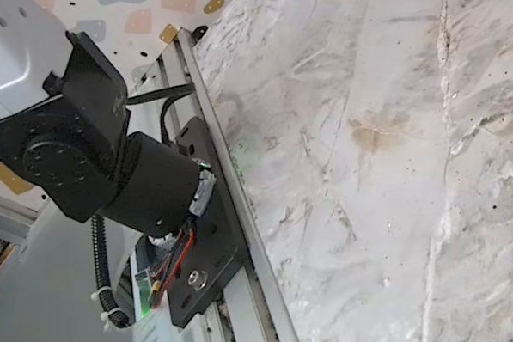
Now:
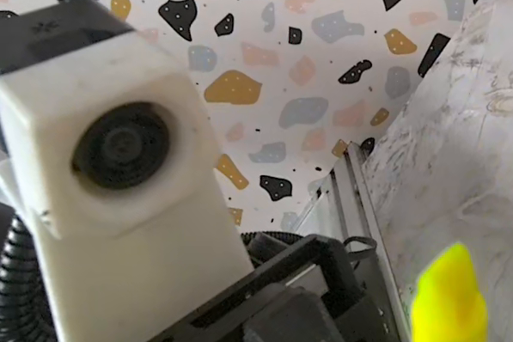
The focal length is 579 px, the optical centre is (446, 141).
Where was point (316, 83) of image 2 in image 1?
out of view
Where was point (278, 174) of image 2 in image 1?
hidden
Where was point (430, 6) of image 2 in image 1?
out of view
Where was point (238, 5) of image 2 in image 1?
out of view
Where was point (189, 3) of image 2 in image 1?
out of view
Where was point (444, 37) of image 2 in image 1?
out of view
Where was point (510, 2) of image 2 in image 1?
out of view
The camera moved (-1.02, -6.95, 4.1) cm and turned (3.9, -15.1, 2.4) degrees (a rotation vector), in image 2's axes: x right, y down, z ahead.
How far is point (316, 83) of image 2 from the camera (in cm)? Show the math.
In image 1: out of view, so can't triangulate
Depth by eye ~ 69.0 cm
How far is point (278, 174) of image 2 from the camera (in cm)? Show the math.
In image 1: hidden, so can't triangulate
Depth by eye ~ 71.8 cm
